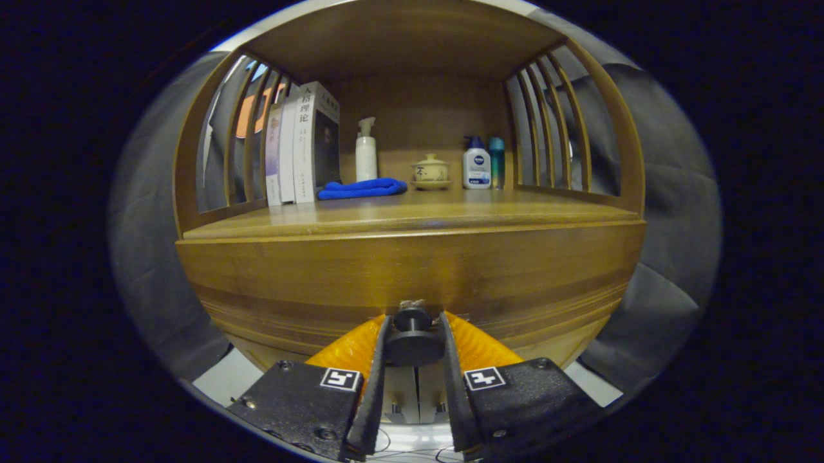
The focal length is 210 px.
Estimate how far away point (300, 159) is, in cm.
28.3
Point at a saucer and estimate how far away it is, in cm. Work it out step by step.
Location: (431, 184)
Edges: (413, 185), (449, 185)
Span in pixels = 449 - 413 = 36 px
True span ≈ 7.0 cm
Distance from the camera = focal length · true span / span in pixels = 210 · 7.0 / 36 = 40.8 cm
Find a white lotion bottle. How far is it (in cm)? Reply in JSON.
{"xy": [476, 164], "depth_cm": 40.8}
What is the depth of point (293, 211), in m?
0.197
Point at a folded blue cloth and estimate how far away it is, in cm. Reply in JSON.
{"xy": [362, 189], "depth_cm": 32.0}
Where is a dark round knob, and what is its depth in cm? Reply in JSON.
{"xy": [414, 334], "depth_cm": 9.9}
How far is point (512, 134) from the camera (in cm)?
41.4
